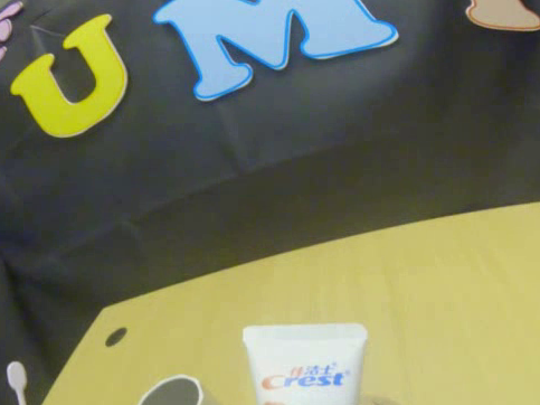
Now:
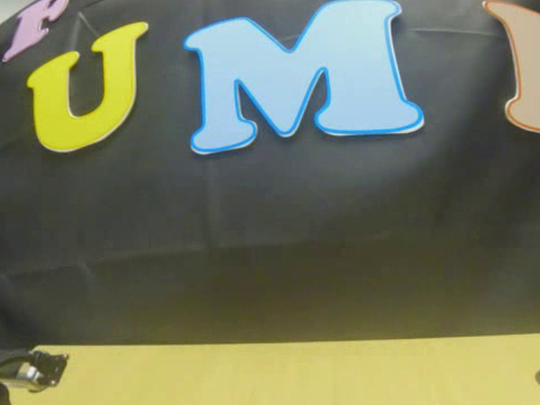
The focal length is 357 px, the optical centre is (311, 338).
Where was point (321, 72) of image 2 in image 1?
[291, 13]
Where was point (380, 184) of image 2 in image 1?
[378, 89]
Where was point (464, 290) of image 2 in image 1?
[483, 170]
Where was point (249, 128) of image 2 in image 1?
[244, 69]
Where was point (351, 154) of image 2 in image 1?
[343, 71]
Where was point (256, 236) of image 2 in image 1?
[281, 157]
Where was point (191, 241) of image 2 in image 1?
[222, 175]
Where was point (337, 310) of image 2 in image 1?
[372, 207]
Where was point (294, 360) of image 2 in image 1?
[346, 256]
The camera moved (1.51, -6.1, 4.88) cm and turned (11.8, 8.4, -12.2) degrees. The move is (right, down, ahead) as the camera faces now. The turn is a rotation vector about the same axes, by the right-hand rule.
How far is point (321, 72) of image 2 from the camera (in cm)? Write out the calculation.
In image 1: (291, 13)
Lens distortion: too large to triangulate
Depth ≈ 36.0 cm
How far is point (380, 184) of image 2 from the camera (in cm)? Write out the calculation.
In image 1: (378, 89)
Lens distortion: too large to triangulate
Depth ≈ 44.4 cm
